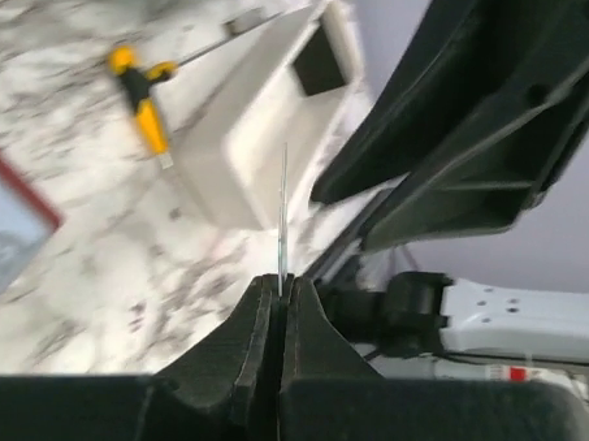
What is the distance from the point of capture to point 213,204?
0.420 metres

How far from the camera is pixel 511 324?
0.481 m

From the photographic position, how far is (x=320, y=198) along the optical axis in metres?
0.197

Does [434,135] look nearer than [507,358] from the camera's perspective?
Yes

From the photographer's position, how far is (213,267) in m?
0.444

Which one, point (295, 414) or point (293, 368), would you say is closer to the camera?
point (295, 414)

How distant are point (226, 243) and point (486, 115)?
31.4cm

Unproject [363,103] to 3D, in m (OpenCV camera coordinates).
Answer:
(0.100, -0.169, 0.738)

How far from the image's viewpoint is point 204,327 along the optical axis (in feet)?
1.415

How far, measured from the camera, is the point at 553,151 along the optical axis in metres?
0.198

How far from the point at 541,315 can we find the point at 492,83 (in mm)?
340

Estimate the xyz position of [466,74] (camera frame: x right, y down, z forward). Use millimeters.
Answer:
(72, -61, 211)

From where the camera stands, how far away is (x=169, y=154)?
40.2cm

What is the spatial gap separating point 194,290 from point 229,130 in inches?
5.36

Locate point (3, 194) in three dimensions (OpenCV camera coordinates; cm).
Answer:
(-15.7, -1.4, 27.7)

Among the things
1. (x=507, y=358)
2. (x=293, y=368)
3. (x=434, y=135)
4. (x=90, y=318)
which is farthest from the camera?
(x=507, y=358)

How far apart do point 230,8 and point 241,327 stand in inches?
17.18

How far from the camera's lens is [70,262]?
1.065ft

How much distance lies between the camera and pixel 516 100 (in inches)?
7.00

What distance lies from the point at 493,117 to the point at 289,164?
314 millimetres

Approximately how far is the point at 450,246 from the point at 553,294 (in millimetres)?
349

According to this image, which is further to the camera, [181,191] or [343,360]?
[181,191]

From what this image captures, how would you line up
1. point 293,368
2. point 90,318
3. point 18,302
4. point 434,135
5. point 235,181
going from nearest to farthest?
point 293,368
point 434,135
point 18,302
point 90,318
point 235,181
